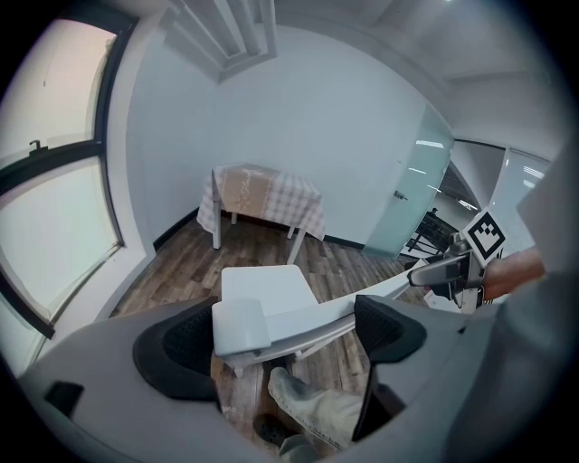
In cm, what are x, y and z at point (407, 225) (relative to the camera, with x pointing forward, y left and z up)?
(181.0, -183.1, 9.9)

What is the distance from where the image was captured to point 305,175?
150.4cm

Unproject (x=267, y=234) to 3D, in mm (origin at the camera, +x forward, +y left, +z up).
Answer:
(1680, 315, -36)

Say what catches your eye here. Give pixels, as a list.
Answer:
- shoe [266, 429]
- frosted glass door [416, 195]

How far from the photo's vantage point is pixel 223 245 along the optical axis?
1279mm

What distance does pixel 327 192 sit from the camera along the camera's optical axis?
1.615 m

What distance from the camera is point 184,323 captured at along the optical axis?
0.049 m

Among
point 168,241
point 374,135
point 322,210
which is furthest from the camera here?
point 374,135

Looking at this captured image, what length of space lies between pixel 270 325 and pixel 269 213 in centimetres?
94.5

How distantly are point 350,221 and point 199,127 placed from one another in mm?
2121

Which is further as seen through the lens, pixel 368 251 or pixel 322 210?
pixel 368 251

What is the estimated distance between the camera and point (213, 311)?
7.1 centimetres

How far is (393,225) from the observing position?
1785 millimetres

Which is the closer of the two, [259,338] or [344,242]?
[259,338]

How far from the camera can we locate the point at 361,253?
1991 millimetres

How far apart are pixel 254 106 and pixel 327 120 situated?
0.777 m

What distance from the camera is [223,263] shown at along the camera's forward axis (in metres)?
1.103

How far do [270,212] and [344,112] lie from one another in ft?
4.508
